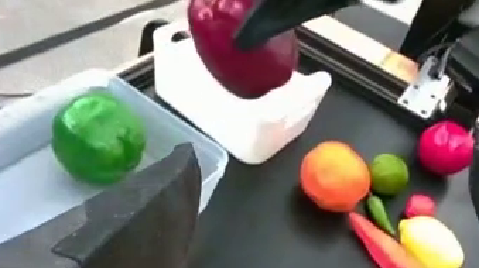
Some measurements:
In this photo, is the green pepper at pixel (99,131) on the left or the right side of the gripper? left
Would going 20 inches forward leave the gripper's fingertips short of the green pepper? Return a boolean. false
